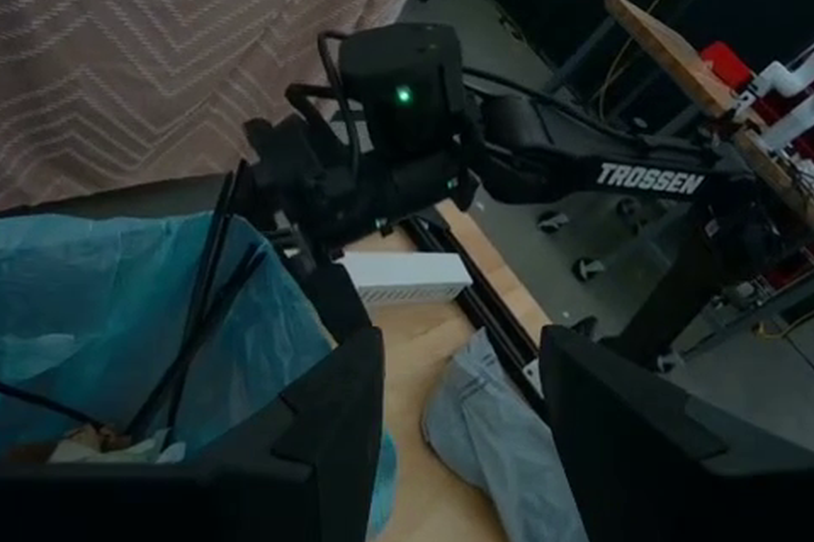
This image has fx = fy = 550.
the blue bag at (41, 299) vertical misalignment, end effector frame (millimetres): down by 55
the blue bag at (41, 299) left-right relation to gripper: left
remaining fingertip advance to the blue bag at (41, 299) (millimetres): 145
